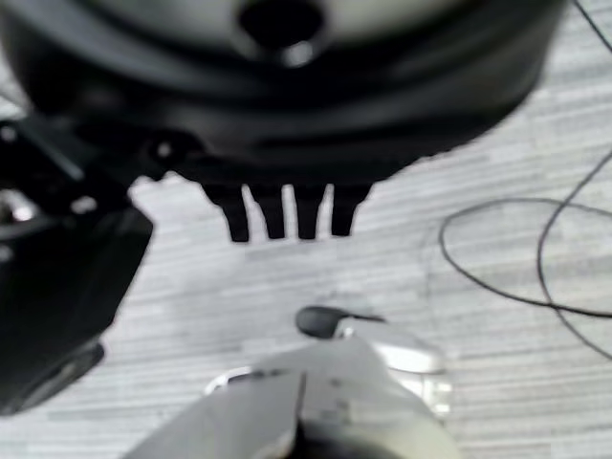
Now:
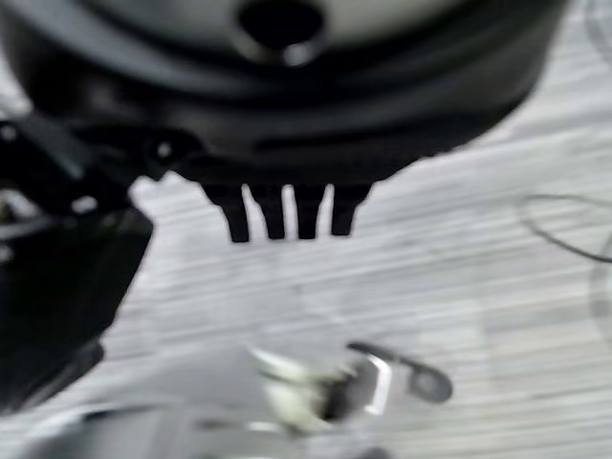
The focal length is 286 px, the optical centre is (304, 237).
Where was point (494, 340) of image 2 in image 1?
[432, 301]
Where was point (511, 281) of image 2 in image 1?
[452, 245]
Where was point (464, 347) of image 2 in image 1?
[403, 307]
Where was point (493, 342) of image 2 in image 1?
[431, 303]
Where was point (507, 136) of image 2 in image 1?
hidden
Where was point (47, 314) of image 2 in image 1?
on the gripper
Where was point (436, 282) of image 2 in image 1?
[382, 246]
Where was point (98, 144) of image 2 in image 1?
on the gripper
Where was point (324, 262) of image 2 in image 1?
hidden
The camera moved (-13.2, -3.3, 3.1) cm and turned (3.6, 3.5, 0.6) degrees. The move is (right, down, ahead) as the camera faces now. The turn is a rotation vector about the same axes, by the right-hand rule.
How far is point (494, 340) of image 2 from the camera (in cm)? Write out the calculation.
Match in image 1: (432, 301)
Lens distortion: small
Without the rotation = (432, 301) rotated by (-3.6, -3.5, -0.6) degrees = (414, 317)
Parallax in x = 414 − 494 = -80 px
Pixels from centre = 414 − 304 = 110 px
Depth = (focal length × move right − pixels from centre × move ahead) ÷ parallax = (286 × (-13.2) − 110 × 3.1) ÷ (-80) = (-3775.2 − 341) ÷ (-80) = -4116.2 ÷ (-80) = 51.5 cm
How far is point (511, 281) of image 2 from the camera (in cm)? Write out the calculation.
Match in image 1: (452, 245)
Lens distortion: small
Without the rotation = (452, 245) rotated by (-3.6, -3.5, -0.6) degrees = (431, 261)
Parallax in x = 431 − 511 = -80 px
Pixels from centre = 431 − 304 = 127 px
Depth = (focal length × move right − pixels from centre × move ahead) ÷ parallax = (286 × (-13.2) − 127 × 3.1) ÷ (-80) = (-3775.2 − 393.7) ÷ (-80) = -4168.9 ÷ (-80) = 52.1 cm
